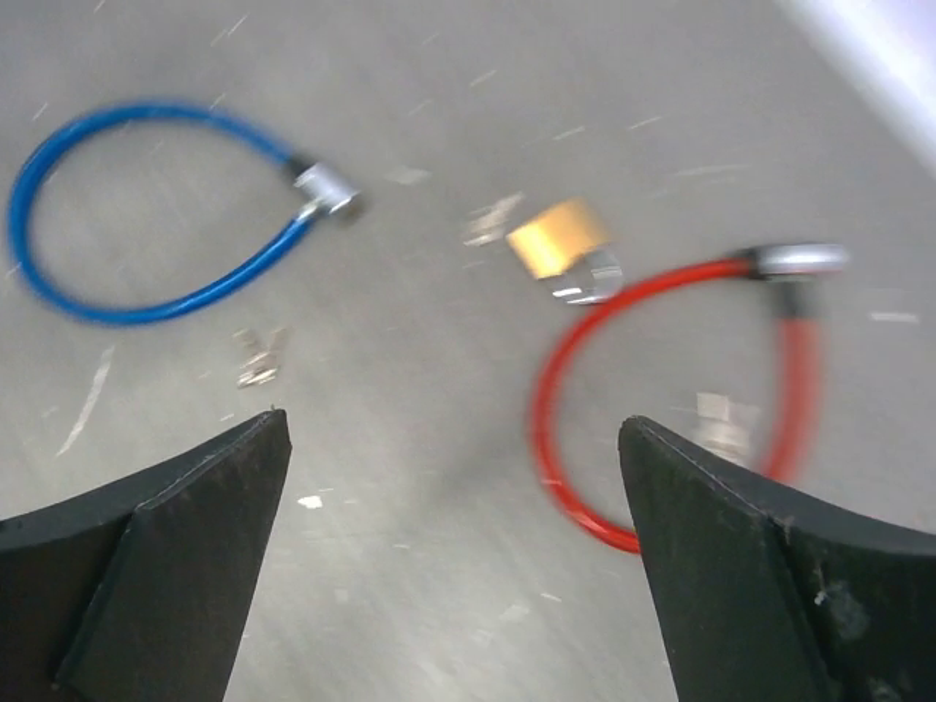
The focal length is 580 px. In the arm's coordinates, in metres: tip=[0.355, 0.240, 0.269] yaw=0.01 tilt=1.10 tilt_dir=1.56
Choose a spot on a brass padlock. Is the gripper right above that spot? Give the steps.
Brass padlock: pixel (563, 237)
Going straight down, the gripper lands at: (446, 466)
Gap right in the image ≈ 0.080 m
Gap up in the image ≈ 0.152 m
Image right, in the arm's axes = (cos(yaw), sin(yaw)) = (cos(0.01), sin(0.01)) = (1.000, 0.010)
Image up, in the arm's axes = (-sin(yaw), cos(yaw)) = (-0.010, 1.000)
Move = gap right · image right + gap up · image up = 0.080 · (1.000, 0.010) + 0.152 · (-0.010, 1.000) = (0.078, 0.153) m
Target = tip + move = (0.355, 0.240) + (0.078, 0.153) = (0.433, 0.393) m
Length of the move = √(0.078² + 0.153²) = 0.172 m
Lined up (within 0.02 m)? 0.172 ≥ 0.02, so no
